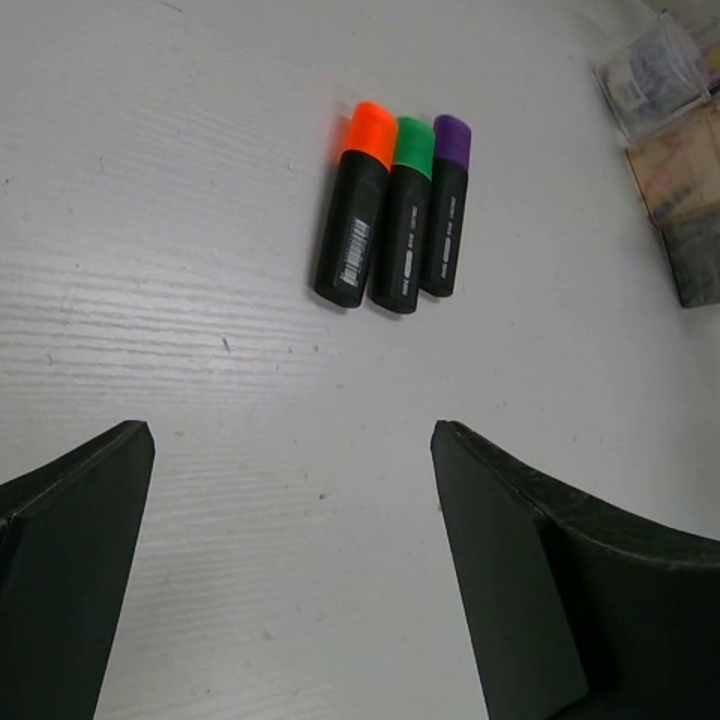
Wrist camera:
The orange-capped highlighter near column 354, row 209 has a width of 22 millimetres.
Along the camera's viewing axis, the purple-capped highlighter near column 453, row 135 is 322 millimetres out.
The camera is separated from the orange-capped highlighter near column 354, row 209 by 263 millimetres.
